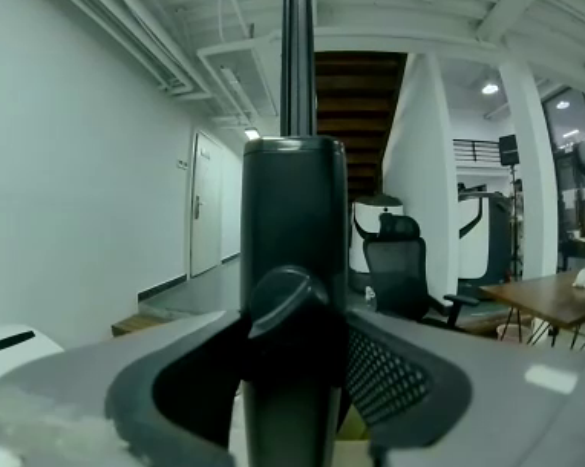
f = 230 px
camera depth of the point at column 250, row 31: 1.5 m
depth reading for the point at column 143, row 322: 1.9 m
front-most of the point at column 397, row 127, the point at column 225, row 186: the point at column 397, row 127
